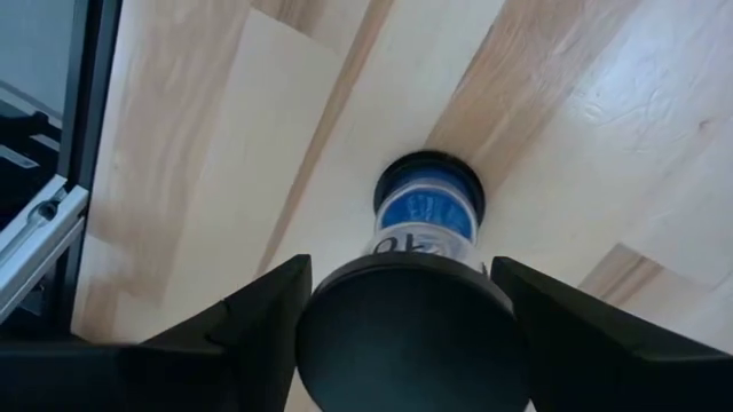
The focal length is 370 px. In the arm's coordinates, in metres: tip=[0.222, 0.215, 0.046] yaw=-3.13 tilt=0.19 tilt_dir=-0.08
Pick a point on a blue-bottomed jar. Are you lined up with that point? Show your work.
Blue-bottomed jar: at (427, 212)
Where the gripper would land: (403, 272)
Offset right in the image ≈ 0.005 m
Offset up in the image ≈ 0.011 m
Image right, in the arm's axes = (cos(yaw), sin(yaw)) = (cos(-3.13), sin(-3.13)) = (-1.000, -0.012)
Image up, in the arm's axes = (-sin(yaw), cos(yaw)) = (0.012, -1.000)
Move = offset right * image right + offset up * image up = 0.005 * (-1.000, -0.012) + 0.011 * (0.012, -1.000) = (-0.005, -0.011) m
Target = tip + move = (0.222, 0.215) + (-0.005, -0.011) = (0.217, 0.204) m
Distance to move = sqrt((-0.005)^2 + (-0.011)^2) = 0.012 m
Lined up (within 0.02 m)? 0.012 < 0.02, so yes
